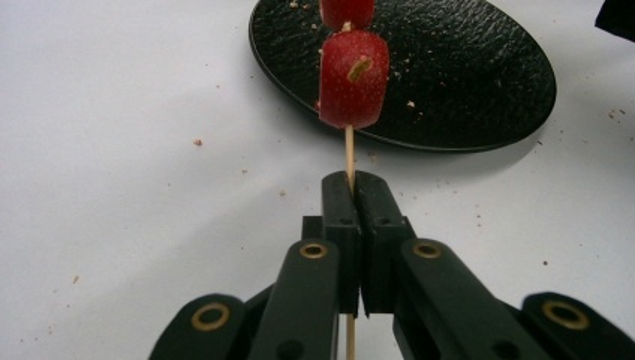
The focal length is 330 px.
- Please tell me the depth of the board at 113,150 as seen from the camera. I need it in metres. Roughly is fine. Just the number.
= 0.17
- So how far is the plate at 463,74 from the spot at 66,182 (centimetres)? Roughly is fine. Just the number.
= 25
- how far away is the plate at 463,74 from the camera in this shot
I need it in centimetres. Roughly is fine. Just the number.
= 23
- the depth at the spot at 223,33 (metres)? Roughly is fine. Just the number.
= 0.24
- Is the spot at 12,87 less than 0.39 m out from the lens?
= Yes.
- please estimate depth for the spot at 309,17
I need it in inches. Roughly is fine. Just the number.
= 9
